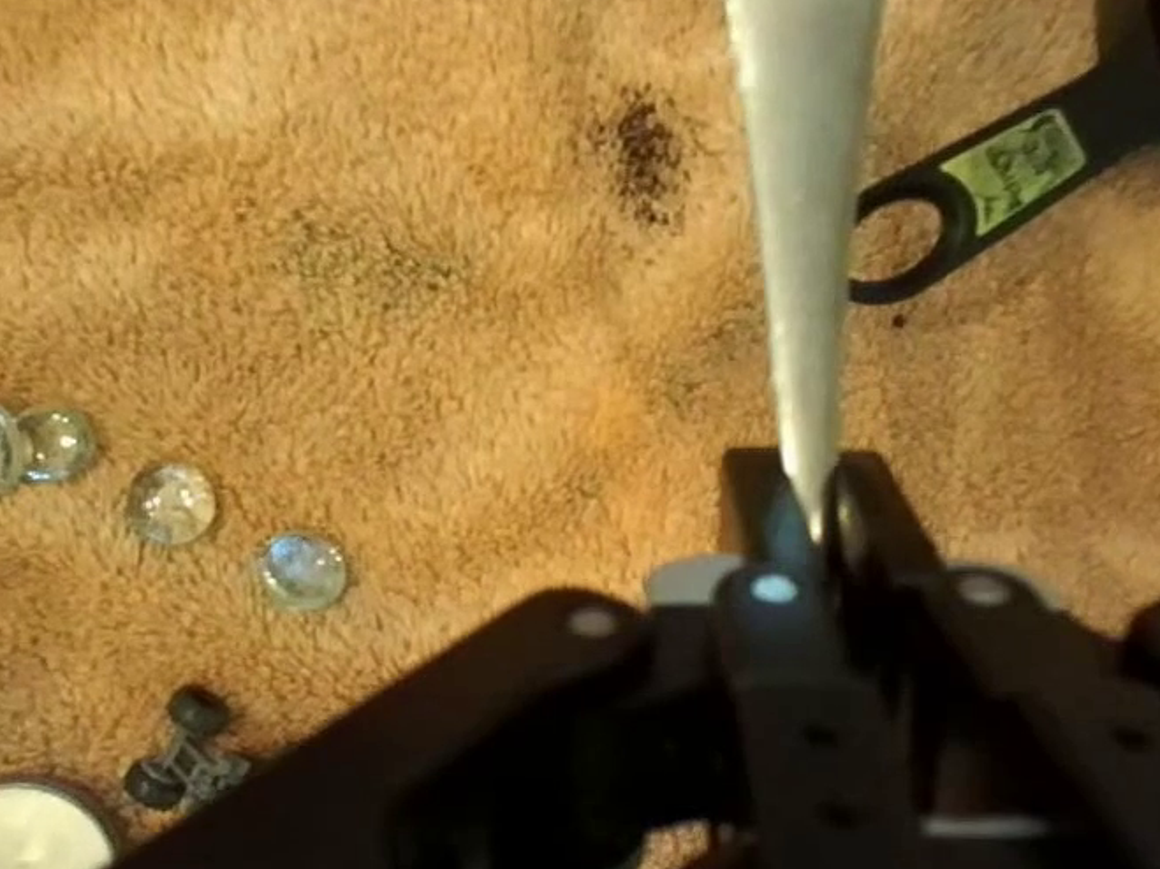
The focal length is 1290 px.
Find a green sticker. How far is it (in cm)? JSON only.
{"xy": [1025, 160], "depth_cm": 26.6}
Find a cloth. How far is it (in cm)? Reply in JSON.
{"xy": [307, 204], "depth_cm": 28.6}
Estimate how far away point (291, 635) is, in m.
0.29
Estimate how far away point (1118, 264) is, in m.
0.30
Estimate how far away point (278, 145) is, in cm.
28.5
